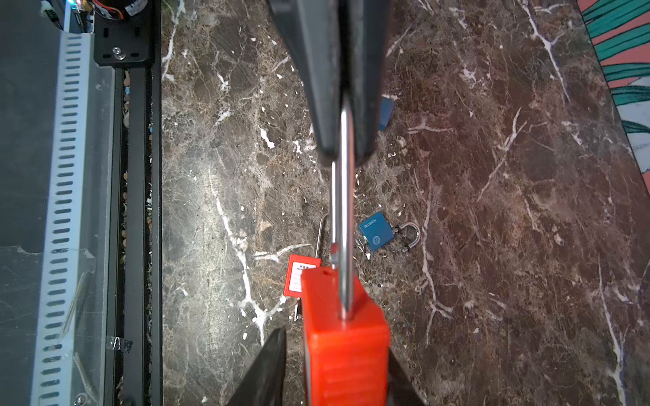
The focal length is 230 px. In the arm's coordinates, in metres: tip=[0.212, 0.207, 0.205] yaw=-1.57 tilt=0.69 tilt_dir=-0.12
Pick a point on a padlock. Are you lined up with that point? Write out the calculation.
Padlock: pixel (375, 229)
Where the gripper would land if lowered straight down: (319, 339)
Offset right in the image ≈ 0.090 m
Offset up in the image ≈ 0.069 m
Image right, in the arm's axes = (cos(yaw), sin(yaw)) = (cos(-1.57), sin(-1.57)) = (0.001, -1.000)
Image up, in the arm's axes = (-sin(yaw), cos(yaw)) = (1.000, 0.001)
Move = offset right × image right + offset up × image up = 0.090 × (0.001, -1.000) + 0.069 × (1.000, 0.001) = (0.069, -0.090) m
Target = tip + move = (0.212, 0.207) + (0.069, -0.090) = (0.281, 0.117) m
Distance to move = √(0.069² + (-0.090)²) = 0.113 m
Lined up (within 0.02 m)? 0.113 ≥ 0.02, so no
